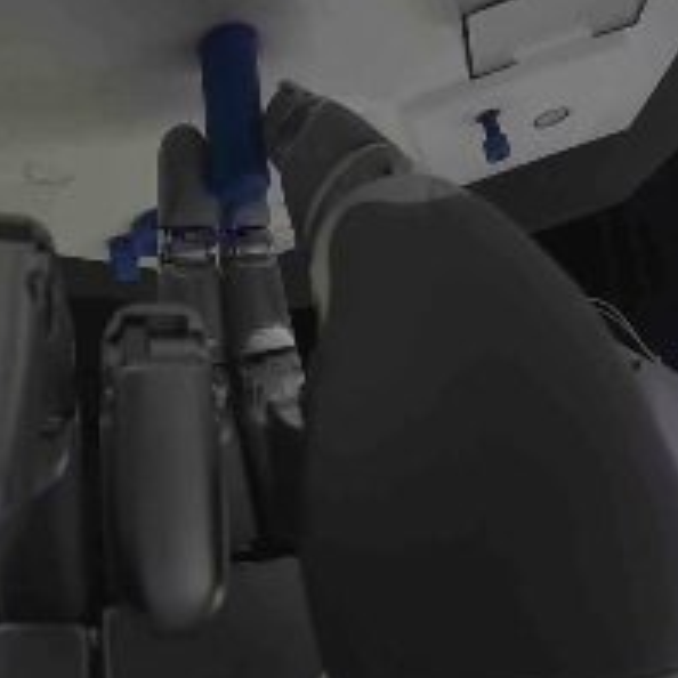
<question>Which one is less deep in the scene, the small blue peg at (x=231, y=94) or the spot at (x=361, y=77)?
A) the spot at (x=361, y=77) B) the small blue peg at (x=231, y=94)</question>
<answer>B)</answer>
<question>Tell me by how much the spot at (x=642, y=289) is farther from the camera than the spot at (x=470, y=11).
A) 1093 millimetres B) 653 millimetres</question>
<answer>A)</answer>
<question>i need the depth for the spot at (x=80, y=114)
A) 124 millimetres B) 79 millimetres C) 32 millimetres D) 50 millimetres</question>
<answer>A)</answer>
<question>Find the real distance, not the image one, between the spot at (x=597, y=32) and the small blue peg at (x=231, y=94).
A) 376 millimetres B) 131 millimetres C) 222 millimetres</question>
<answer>B)</answer>
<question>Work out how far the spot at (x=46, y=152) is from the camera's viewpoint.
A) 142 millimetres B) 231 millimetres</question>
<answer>A)</answer>
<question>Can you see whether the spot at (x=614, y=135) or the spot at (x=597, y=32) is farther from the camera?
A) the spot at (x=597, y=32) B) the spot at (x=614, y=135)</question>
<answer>B)</answer>
